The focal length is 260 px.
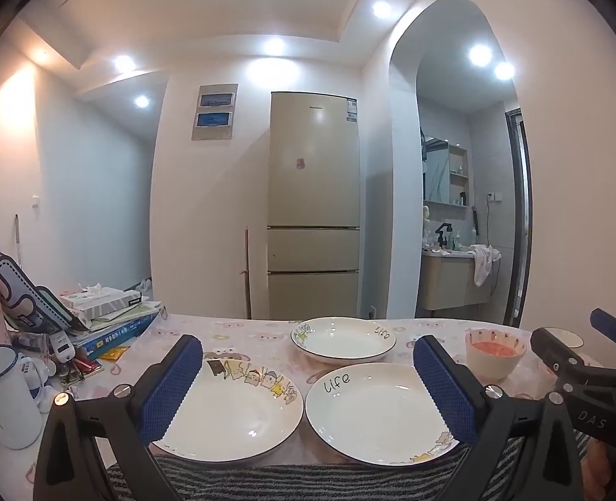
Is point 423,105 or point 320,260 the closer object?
point 320,260

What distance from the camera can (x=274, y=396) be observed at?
296mm

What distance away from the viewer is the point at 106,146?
7.460 feet

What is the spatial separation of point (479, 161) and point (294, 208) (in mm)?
2034

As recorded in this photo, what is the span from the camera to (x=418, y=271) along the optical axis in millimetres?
1621

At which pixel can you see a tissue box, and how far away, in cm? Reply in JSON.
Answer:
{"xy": [105, 311], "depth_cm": 40.8}

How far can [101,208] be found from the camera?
2.36 meters

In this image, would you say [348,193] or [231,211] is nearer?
[348,193]

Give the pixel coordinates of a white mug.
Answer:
(6,394)

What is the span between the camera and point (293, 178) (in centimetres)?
135.7

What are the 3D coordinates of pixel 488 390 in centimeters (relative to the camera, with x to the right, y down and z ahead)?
(6.0, 4.5, 5.8)

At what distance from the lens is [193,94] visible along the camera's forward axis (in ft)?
5.41

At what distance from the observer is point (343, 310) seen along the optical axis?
1461 millimetres

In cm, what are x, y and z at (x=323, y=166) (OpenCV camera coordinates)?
(8.9, -47.1, 137.7)

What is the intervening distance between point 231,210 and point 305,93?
96.6 cm

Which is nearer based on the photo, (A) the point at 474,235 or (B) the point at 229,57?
(B) the point at 229,57

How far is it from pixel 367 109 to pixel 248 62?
1086mm

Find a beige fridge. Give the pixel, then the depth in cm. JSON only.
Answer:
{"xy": [313, 207], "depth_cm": 138.7}

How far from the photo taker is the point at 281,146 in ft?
4.36

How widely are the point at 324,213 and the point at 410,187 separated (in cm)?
63.7
